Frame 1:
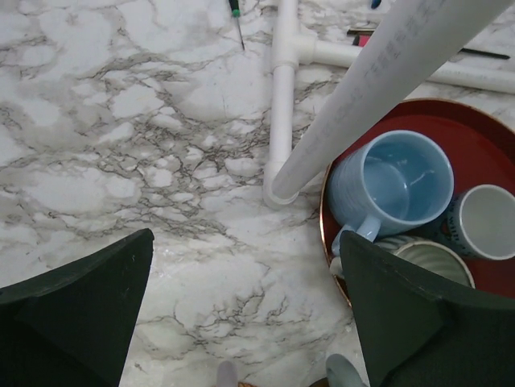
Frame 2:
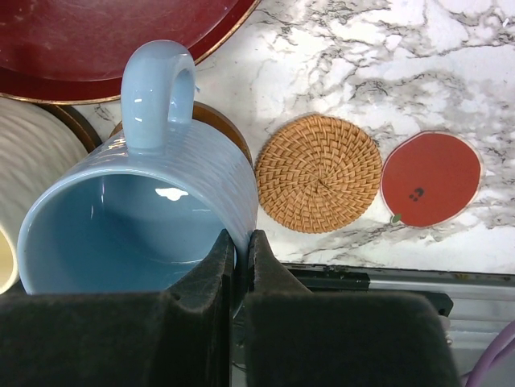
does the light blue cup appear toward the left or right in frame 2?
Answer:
Left
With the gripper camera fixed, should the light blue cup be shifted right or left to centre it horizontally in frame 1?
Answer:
Left
